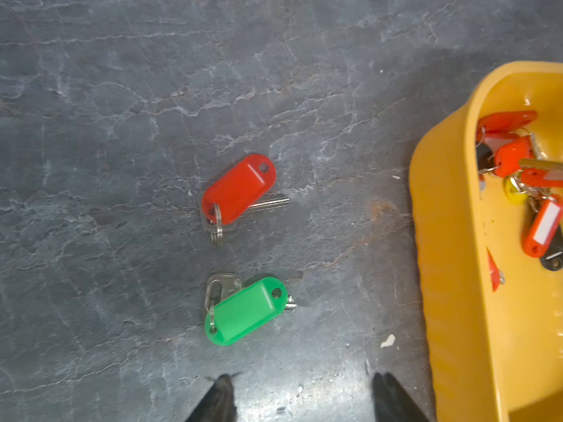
Q: Identify whether the green tag is left or right of the gripper in the image.
a) right
b) left
A: b)
Q: So if I just push forward from here, do I pass within 2.7 cm of the red-tagged key near (236, 191)?
a) Yes
b) No
A: b)
Q: Given the gripper's current pointing direction, how far ahead of the fingertips is the red-tagged key near (236, 191)?
a) 15 cm
b) 24 cm
c) 10 cm
d) 39 cm
A: c)
Q: Robot self-check: advance 3 cm in gripper direction; still short of the green tag?
a) Yes
b) No
A: a)
